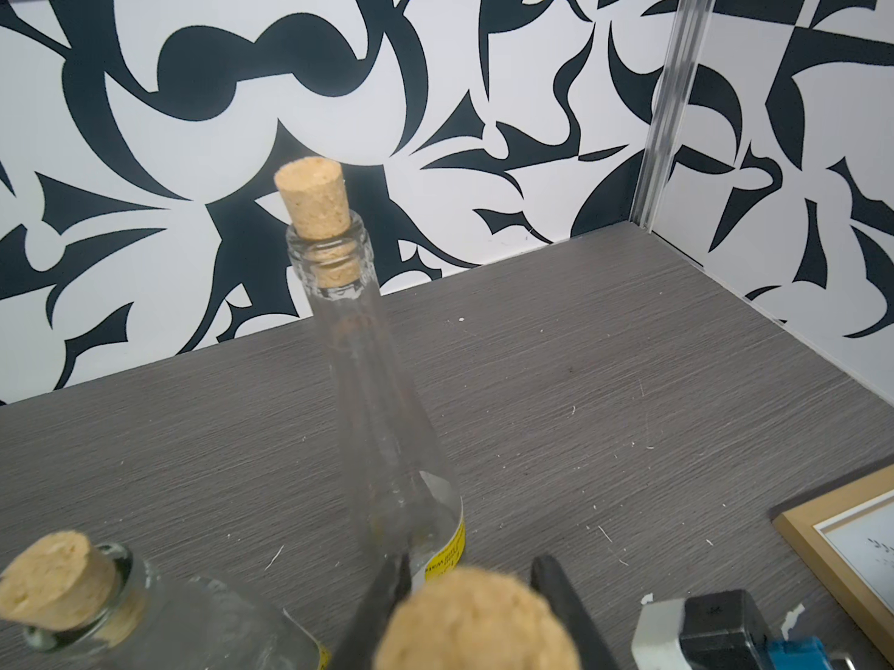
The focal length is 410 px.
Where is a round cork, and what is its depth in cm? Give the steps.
Pixel: (478, 664)
Edges: (378, 648), (575, 648)
Size in pixels = 575 − 378 = 197 px
Physical size ≈ 3.1 cm
Depth = focal length × physical size / size in pixels = 410 × 3.1 / 197 = 6.5 cm
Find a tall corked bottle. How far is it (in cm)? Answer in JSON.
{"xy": [398, 472], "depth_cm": 22.1}
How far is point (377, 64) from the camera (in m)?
0.497
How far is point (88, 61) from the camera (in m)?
0.399
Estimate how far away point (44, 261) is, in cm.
47.4
